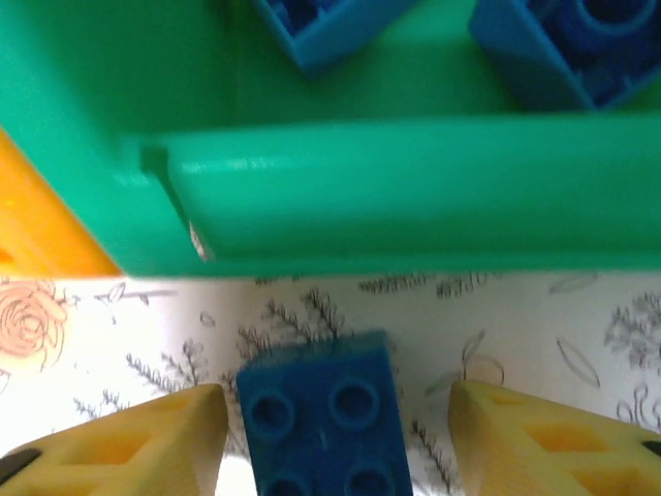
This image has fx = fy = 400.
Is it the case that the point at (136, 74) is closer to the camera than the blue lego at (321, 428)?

yes

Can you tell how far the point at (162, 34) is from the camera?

6.1 cm

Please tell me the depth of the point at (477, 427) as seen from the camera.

7.7 cm

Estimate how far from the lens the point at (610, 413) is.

9.2 cm

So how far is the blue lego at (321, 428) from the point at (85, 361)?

7.0 cm

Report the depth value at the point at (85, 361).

10.6 cm

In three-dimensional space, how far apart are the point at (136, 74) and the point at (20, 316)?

9.0 cm

